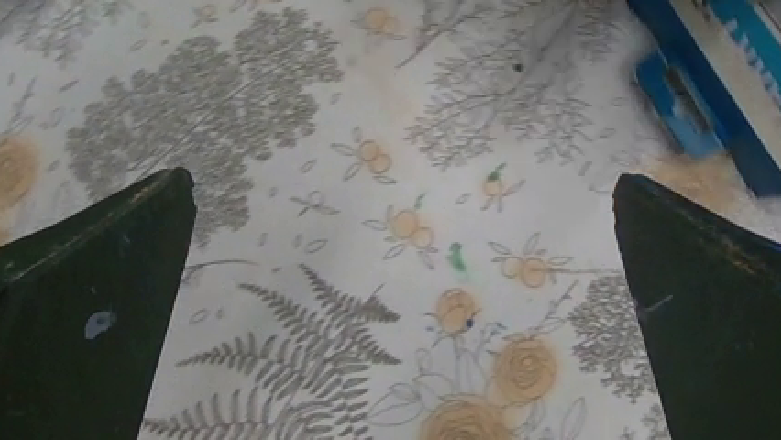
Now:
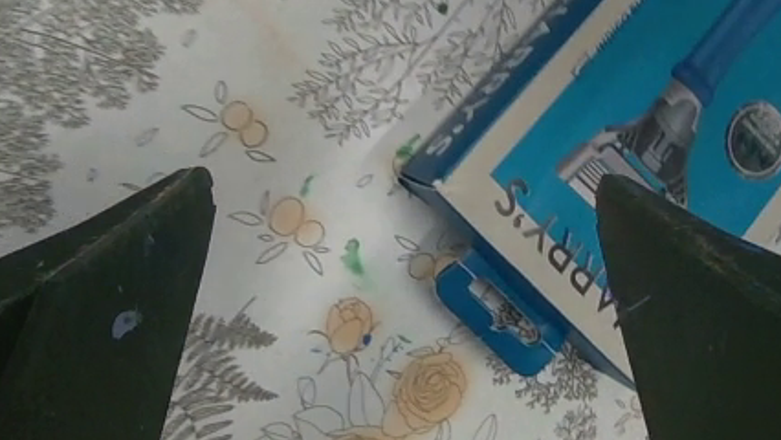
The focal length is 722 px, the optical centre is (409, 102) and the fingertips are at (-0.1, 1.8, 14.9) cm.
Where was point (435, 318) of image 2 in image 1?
[525, 310]
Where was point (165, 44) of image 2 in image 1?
[320, 103]
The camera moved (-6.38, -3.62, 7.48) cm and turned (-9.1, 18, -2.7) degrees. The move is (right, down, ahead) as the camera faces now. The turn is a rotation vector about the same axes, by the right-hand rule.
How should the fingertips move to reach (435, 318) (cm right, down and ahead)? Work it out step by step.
Match in image 1: (525, 310)
Lens distortion: small
Without the rotation = (525, 310) rotated by (9.1, -18, 2.7) degrees = (289, 189)
Shift in x = 289 - 435 = -146 px
Pixels from centre = 289 - 409 = -120 px
Depth = (focal length * move right - pixels from centre * move ahead) / shift = (722 * (-6.38) - (-120) * 7.48) / (-146) = (-4606.36 - (-897.6)) / (-146) = -3708.76 / (-146) = 25.4 cm
Right of the camera = (x - centre x) * depth / focal length = (435 - 409) * 25.4 / 722 = 0.9 cm
Down from the camera = (y - centre y) * depth / focal length = (318 - 102) * 25.4 / 722 = 7.6 cm
From the fingertips = (right, down, depth) - fingertips = (0.9, 7.6, 25.4) - (-0.1, 1.8, 14.9) = (1.0, 5.8, 10.5) cm
Between the fingers? no
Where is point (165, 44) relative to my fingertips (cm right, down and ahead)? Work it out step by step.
Match in image 1: (320, 103)
Lens distortion: small
Without the rotation = (320, 103) rotated by (9.1, -18, 2.7) degrees = (71, -30)
Shift in x = 71 - 165 = -94 px
Pixels from centre = 71 - 409 = -338 px
Depth = (focal length * move right - pixels from centre * move ahead) / shift = (722 * (-6.38) - (-338) * 7.48) / (-94) = (-4606.36 - (-2528.24)) / (-94) = -2078.12 / (-94) = 22.1 cm
Right of the camera = (x - centre x) * depth / focal length = (165 - 409) * 22.1 / 722 = -7.5 cm
Down from the camera = (y - centre y) * depth / focal length = (44 - 102) * 22.1 / 722 = -1.8 cm
From the fingertips = (right, down, depth) - fingertips = (-7.5, -1.8, 22.1) - (-0.1, 1.8, 14.9) = (-7.4, -3.6, 7.2) cm
Between the fingers? no
